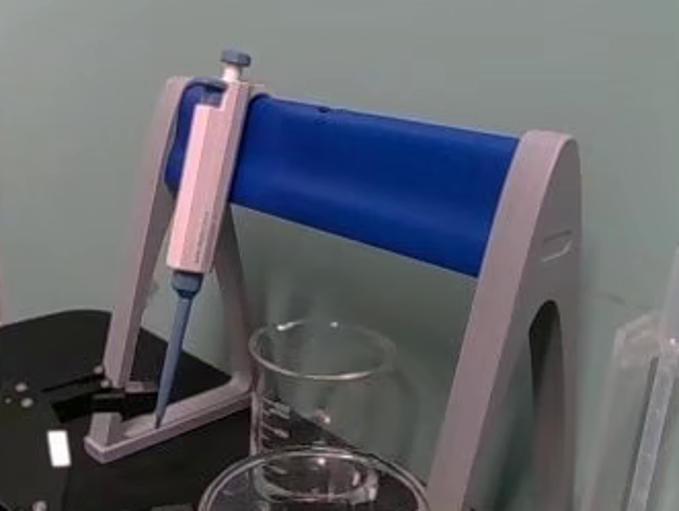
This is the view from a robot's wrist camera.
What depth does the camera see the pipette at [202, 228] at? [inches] It's 19.6in away.
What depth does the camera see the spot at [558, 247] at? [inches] It's 15.5in away.
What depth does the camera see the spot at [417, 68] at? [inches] It's 20.8in away.
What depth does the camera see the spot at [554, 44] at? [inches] It's 18.2in away.
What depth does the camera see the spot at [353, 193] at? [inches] It's 17.7in away.
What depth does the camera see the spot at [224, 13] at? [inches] It's 25.6in away.
